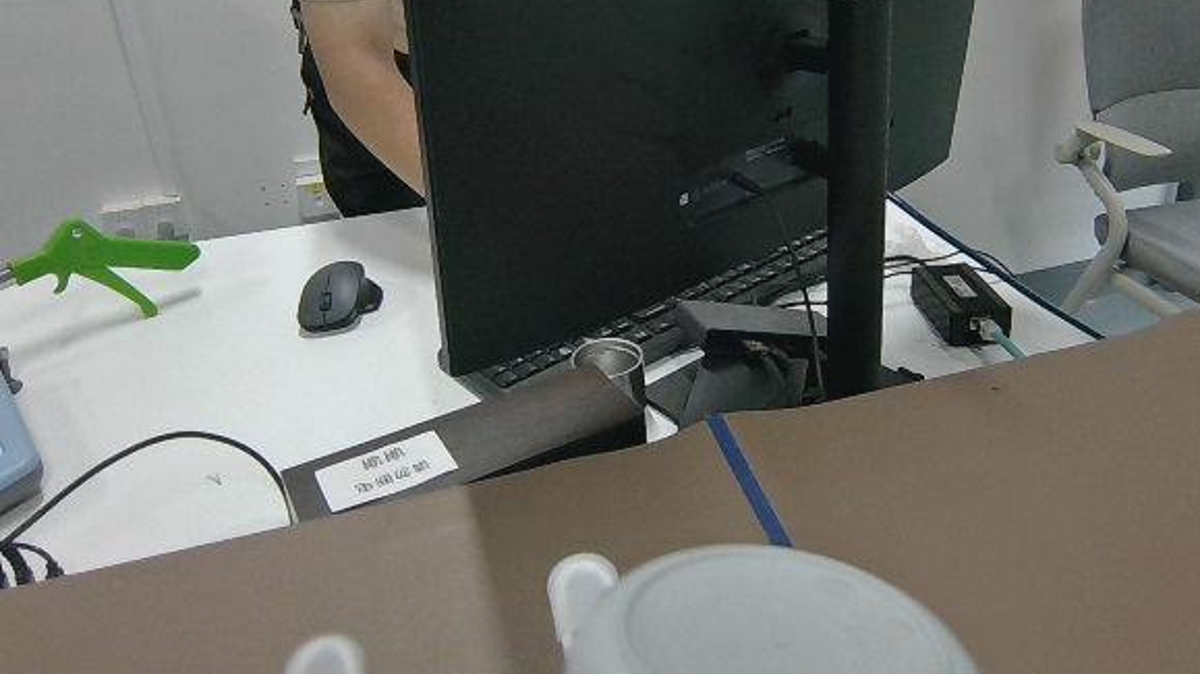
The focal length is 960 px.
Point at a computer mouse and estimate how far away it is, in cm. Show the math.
Pixel: (338, 293)
Opposite edges: (299, 323), (365, 276)
Size in pixels = √((365 - 299)² + (323 - 276)²) = 81 px
Actual size ≈ 7.7 cm
Depth = focal length · actual size / size in pixels = 960 · 7.7 / 81 = 91.3 cm
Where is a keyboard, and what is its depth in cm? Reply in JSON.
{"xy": [761, 281], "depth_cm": 91.4}
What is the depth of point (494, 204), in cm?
55.0
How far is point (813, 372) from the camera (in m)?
0.75
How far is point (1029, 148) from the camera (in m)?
2.15
